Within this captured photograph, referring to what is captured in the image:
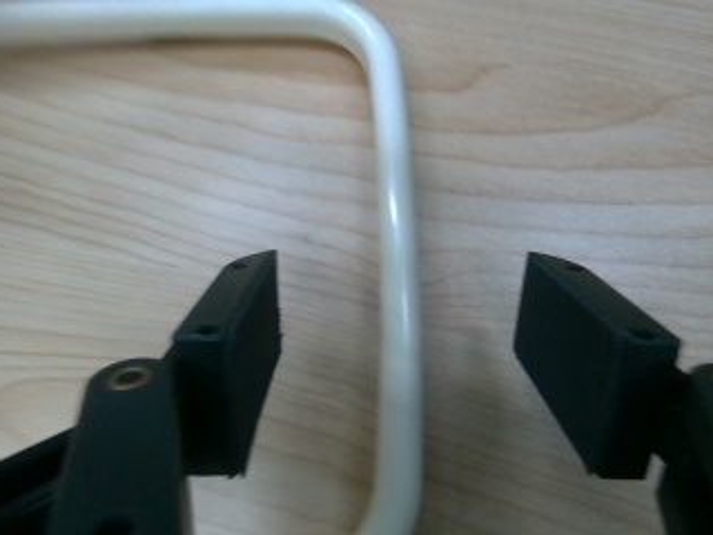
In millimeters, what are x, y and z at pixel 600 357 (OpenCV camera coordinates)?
(37, 14, 73)

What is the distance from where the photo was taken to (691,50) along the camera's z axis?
0.148 m

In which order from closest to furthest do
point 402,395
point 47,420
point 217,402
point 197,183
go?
1. point 217,402
2. point 402,395
3. point 47,420
4. point 197,183

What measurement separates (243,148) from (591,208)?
10.0 cm

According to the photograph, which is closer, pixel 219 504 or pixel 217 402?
pixel 217 402

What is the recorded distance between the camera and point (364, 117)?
0.478 ft

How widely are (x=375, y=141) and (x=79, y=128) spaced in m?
0.093

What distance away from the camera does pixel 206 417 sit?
0.223 feet

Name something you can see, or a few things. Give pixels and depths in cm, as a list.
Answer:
- cream handle (393, 235): 12.4 cm

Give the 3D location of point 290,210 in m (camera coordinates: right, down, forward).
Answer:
(-0.019, -0.016, 0.136)

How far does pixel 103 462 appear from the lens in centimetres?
5.1

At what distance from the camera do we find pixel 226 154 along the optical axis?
144 mm

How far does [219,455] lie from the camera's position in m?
0.069

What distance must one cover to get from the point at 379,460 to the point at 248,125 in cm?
10.3

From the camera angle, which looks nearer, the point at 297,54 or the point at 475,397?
the point at 475,397

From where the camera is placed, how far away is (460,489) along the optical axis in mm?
111

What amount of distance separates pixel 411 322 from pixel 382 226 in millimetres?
31

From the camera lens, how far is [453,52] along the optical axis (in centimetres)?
15.2
